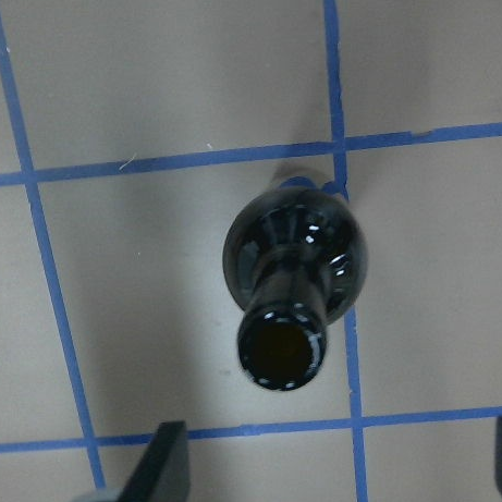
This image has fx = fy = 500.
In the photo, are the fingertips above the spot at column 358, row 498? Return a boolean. true
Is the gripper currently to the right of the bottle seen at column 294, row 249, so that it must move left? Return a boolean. true
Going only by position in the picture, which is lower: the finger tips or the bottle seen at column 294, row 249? the finger tips
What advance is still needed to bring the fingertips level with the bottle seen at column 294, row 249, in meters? 0.064 meters
